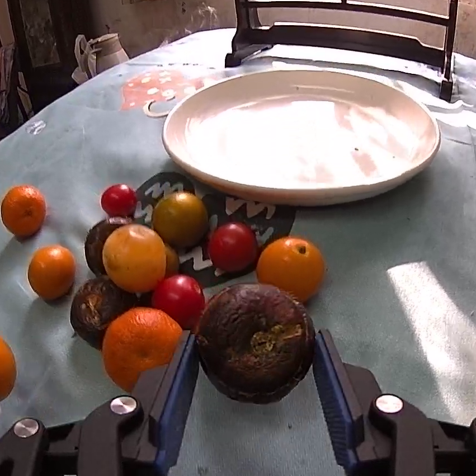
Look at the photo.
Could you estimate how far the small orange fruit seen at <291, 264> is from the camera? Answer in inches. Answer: 7.0
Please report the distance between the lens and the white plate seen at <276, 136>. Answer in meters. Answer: 0.316
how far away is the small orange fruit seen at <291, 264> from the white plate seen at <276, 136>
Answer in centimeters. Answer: 18.2
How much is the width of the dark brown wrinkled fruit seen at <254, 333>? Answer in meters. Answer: 0.040
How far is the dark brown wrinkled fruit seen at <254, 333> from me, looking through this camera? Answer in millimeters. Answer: 110
